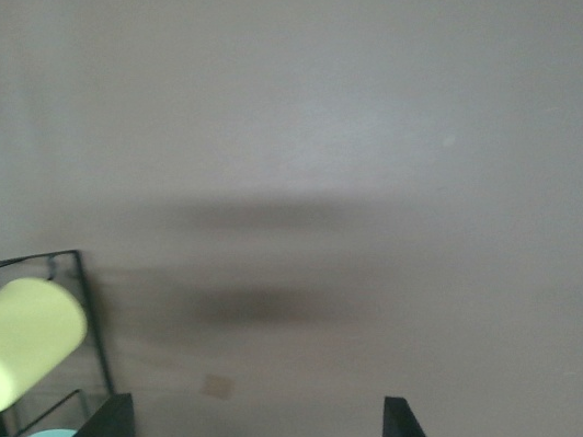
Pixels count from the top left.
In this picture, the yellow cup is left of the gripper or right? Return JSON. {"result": "left"}
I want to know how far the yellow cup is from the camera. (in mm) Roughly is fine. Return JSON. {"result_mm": 269}
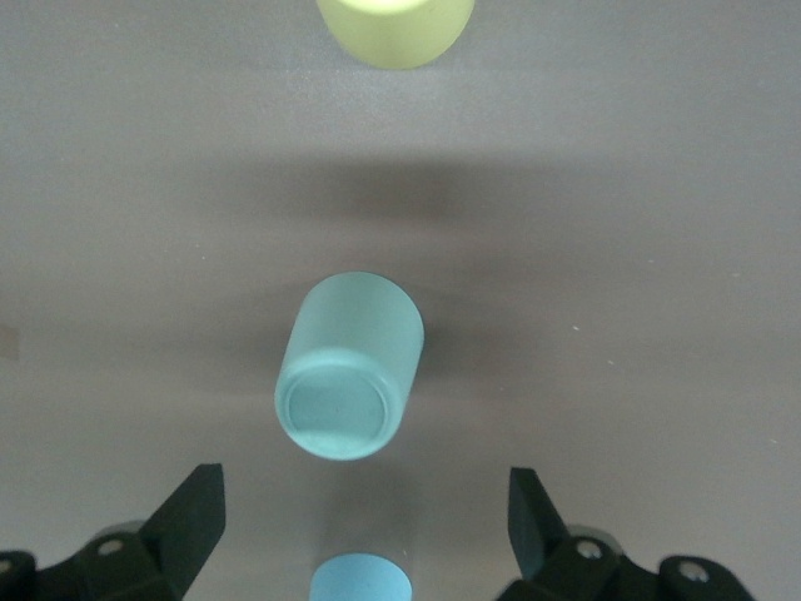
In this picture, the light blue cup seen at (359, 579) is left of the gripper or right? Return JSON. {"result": "left"}
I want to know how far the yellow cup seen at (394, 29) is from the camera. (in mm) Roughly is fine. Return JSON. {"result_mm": 176}
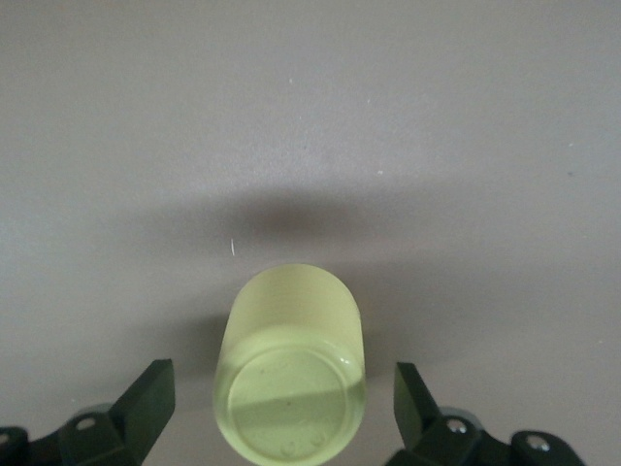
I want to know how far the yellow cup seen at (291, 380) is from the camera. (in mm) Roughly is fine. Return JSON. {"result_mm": 132}
